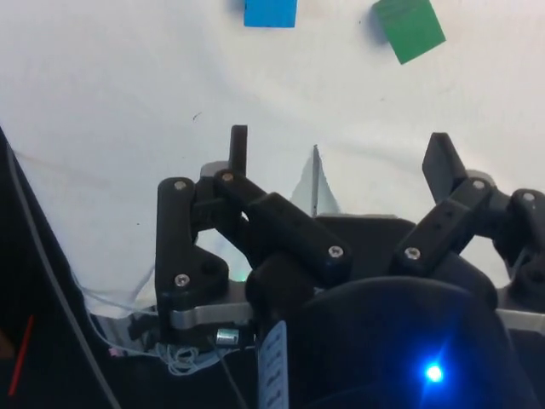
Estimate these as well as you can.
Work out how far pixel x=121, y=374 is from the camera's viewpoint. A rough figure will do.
1079 mm, roughly.
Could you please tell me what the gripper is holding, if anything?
Nothing; its jaws are open.
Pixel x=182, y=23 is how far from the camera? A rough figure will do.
Roughly 543 mm from the viewpoint.
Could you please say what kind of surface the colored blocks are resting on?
A white surface.
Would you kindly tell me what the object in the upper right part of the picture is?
It is a green block, turned at an angle.
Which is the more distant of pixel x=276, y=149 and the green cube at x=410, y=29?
Looks like pixel x=276, y=149.
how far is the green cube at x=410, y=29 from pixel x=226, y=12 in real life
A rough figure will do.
About 186 mm apart.
